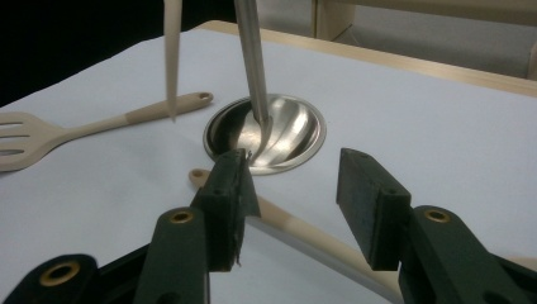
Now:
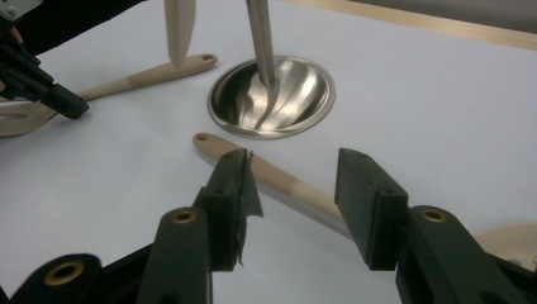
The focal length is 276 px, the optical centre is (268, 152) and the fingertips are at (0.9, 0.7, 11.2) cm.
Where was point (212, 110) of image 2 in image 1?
[207, 147]
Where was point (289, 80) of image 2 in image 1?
[281, 118]
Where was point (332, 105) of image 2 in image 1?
[323, 141]
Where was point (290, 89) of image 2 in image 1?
[283, 126]
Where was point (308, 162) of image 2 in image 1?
[301, 198]
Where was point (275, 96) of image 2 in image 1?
[268, 134]
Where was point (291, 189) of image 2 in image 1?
[286, 225]
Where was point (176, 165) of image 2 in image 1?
[172, 201]
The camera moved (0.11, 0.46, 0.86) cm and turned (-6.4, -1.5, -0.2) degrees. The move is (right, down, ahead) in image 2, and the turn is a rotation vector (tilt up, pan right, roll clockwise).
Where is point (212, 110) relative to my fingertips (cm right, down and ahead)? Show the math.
Match in image 1: (207, 147)
Lens distortion: small
Without the rotation = (207, 147) rotated by (6.4, 1.5, 0.2) degrees = (214, 116)
Shift in y = 116 − 110 = 6 px, too small to triangulate
Estimated depth ≈ 30.9 cm
Right of the camera = (x − centre x) × depth / focal length = (212 − 268) × 30.9 / 276 = -6.3 cm
Down from the camera = (y − centre y) × depth / focal length = (110 − 152) × 30.9 / 276 = -4.7 cm
Offset = (right, down, depth) − fingertips = (-6.3, -4.7, 30.9) − (0.9, 0.7, 11.2) = (-7.2, -5.4, 19.7) cm
Between the fingers? no
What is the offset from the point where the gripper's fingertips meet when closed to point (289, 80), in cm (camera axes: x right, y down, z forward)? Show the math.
Match in image 1: (281, 118)
Lens distortion: small
Without the rotation = (281, 118) rotated by (6.4, 1.5, 0.2) degrees = (289, 86)
Shift in y = 86 − 80 = 6 px, too small to triangulate
Estimated depth ≈ 32.2 cm
Right of the camera = (x − centre x) × depth / focal length = (289 − 268) × 32.2 / 276 = 2.5 cm
Down from the camera = (y − centre y) × depth / focal length = (80 − 152) × 32.2 / 276 = -8.4 cm
Offset = (right, down, depth) − fingertips = (2.5, -8.4, 32.2) − (0.9, 0.7, 11.2) = (1.6, -9.1, 21.0) cm
Between the fingers? no
